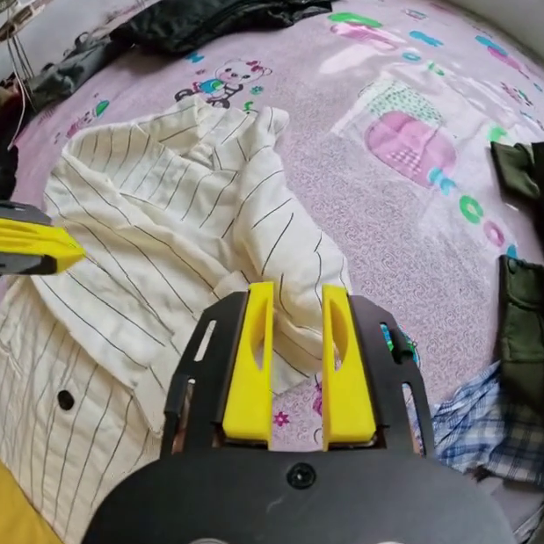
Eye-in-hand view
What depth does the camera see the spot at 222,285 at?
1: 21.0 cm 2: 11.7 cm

1

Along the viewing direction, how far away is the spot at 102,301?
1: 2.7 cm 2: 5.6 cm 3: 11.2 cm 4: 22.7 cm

4

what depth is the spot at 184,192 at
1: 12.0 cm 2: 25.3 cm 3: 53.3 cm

2

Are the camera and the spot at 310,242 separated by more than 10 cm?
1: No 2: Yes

2

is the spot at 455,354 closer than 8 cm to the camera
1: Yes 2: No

2

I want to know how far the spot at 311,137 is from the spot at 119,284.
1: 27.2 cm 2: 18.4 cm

1

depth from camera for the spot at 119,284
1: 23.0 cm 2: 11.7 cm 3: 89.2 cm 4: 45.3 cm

1

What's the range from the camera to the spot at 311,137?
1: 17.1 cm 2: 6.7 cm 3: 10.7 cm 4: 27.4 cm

4

